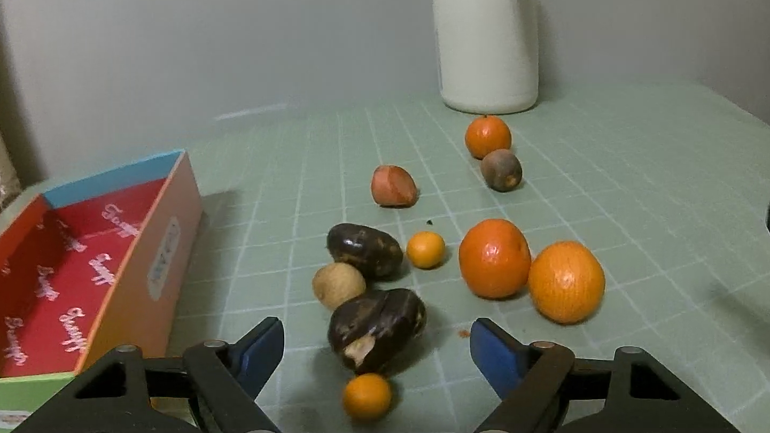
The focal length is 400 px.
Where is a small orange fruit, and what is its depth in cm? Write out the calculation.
Position in the image: (367, 395)
Edge pixels: (342, 397), (394, 397)
Size in pixels = 394 - 342 = 52 px
True size: about 2.0 cm
Distance from the camera = focal length * true size / size in pixels = 400 * 2.0 / 52 = 15.4 cm
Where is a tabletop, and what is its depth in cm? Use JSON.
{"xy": [619, 191], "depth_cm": 27.5}
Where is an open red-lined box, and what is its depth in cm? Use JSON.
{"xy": [47, 282], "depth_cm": 25.1}
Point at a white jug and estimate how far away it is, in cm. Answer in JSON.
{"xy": [485, 15], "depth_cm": 38.0}
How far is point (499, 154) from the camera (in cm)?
28.5
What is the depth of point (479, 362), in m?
0.125
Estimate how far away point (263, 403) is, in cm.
16.2
